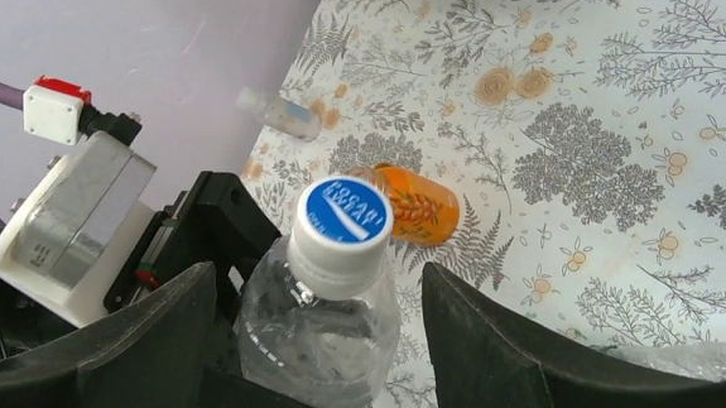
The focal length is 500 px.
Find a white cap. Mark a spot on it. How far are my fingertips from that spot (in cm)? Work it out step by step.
Where the fingertips would meet: pixel (317, 275), depth ≈ 14.9 cm
White cap: pixel (342, 219), depth ≈ 14.1 cm
Forward = object depth − fingertip depth = 14.1 − 14.9 = -0.8 cm
Right of the fingertips ≈ 0.7 cm
Down from the fingertips ≈ -1.7 cm
Total distance = √(forward² + right² + down²) = √((-0.8)² + 0.7² + (-1.7)²) = 2.0 cm
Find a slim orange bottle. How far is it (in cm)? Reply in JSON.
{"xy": [424, 206], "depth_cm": 43.9}
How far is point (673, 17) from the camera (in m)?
0.37
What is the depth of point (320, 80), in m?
0.70
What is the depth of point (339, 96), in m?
0.66
